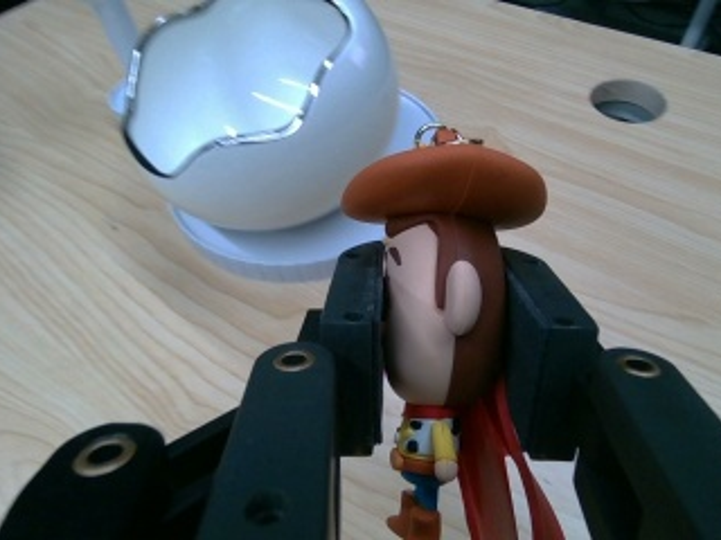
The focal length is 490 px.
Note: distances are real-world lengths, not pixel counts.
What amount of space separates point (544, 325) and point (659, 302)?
0.643 ft

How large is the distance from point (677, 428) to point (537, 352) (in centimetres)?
2.1

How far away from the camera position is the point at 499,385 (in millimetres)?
85

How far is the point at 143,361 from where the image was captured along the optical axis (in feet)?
0.801

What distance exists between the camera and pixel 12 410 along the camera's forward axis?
0.237 m

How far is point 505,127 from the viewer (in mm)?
315

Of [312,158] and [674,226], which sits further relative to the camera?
[674,226]

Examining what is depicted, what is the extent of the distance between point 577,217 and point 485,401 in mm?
209

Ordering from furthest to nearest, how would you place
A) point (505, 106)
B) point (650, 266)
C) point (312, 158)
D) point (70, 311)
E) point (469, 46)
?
point (469, 46) → point (505, 106) → point (70, 311) → point (650, 266) → point (312, 158)

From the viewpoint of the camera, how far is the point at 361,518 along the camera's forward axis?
7.45 inches

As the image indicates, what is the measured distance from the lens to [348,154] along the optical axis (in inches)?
8.25

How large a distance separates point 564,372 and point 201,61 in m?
0.268

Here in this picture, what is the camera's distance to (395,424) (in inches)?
8.23

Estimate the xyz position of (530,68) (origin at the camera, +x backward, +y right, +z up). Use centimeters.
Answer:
(-35.1, 12.6, 14.9)

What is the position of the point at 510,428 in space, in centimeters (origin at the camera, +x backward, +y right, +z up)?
(-8.1, 2.5, -2.7)

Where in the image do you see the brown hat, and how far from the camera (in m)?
[447, 187], 0.083 m

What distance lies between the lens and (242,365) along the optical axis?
0.235 meters
